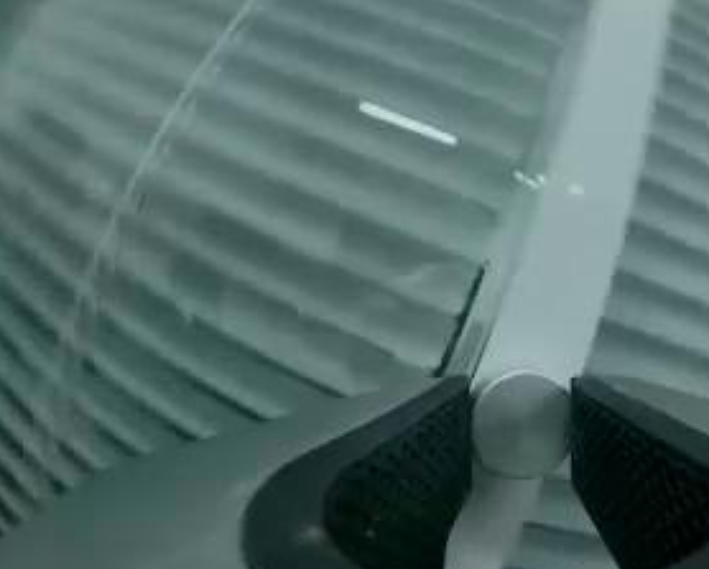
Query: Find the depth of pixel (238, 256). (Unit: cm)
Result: 17.0 cm.
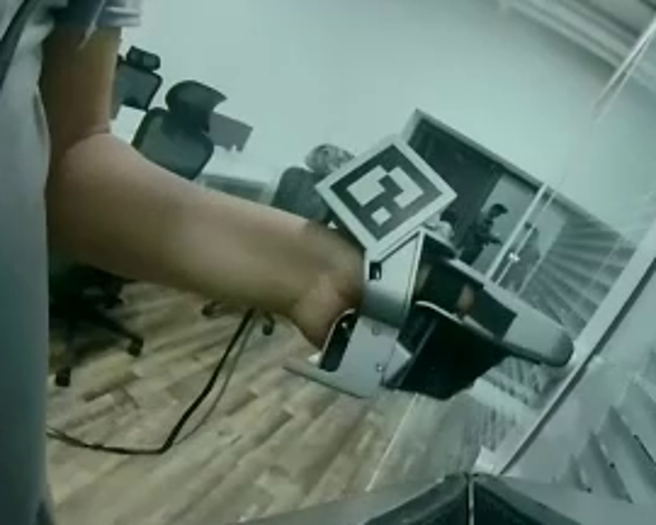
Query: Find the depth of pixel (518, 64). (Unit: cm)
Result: 252.1 cm.
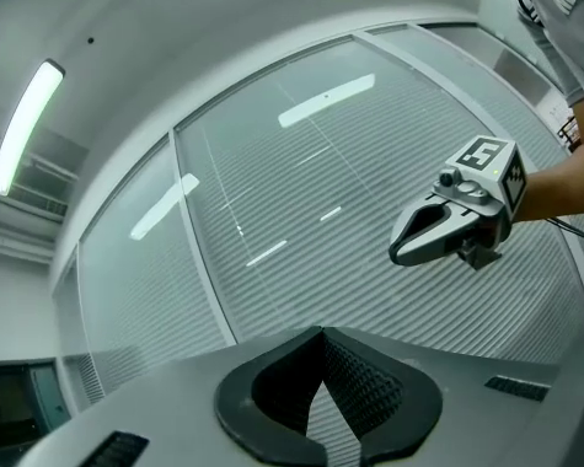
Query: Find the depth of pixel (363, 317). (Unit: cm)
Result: 44.7 cm.
